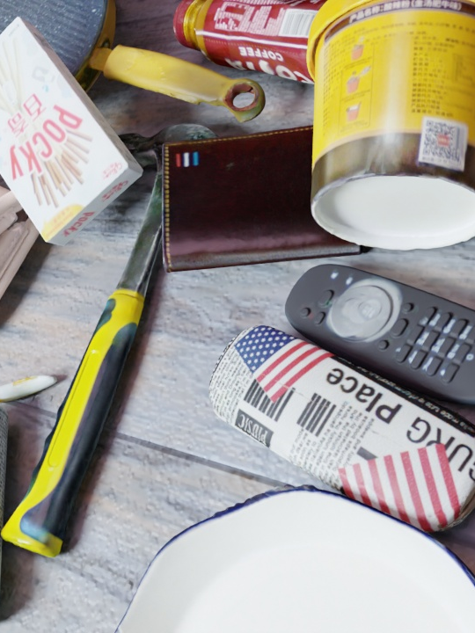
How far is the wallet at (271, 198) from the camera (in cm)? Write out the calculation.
Edge pixels: (164, 248), (360, 248)
Actual size: about 12.6 cm
Size in pixels = 360 - 164 = 196 px
Focal length: about 810 px
Distance = focal length * actual size / size in pixels = 810 * 12.6 / 196 = 52.1 cm
